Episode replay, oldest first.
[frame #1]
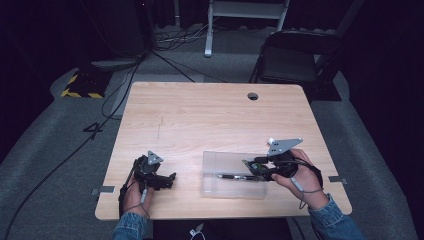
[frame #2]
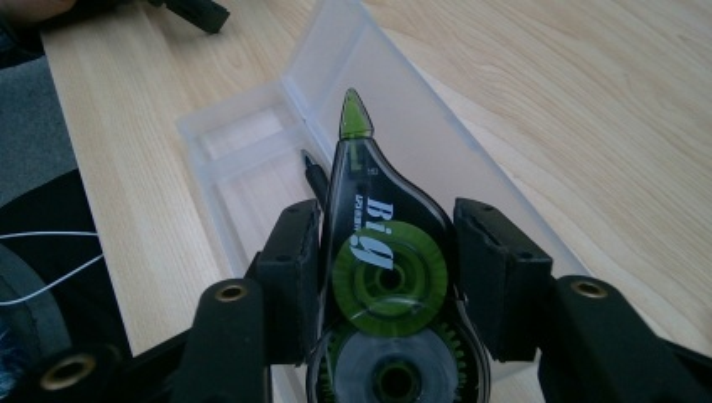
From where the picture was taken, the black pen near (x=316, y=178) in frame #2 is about 215 mm away.
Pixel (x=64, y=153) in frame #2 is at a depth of 1051 mm.
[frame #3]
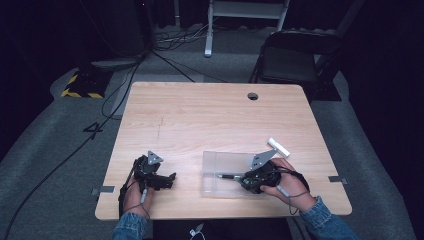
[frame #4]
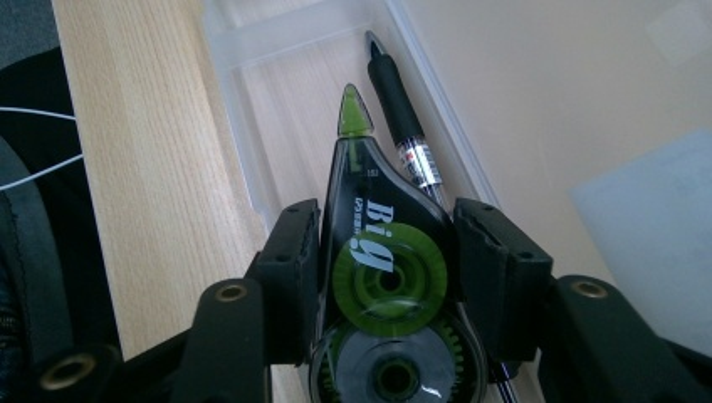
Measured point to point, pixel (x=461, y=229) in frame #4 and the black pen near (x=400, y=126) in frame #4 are 60 mm apart.
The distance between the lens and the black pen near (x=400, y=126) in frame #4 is 138 mm.
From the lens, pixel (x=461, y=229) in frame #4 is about 89 mm away.
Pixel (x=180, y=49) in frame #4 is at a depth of 165 mm.
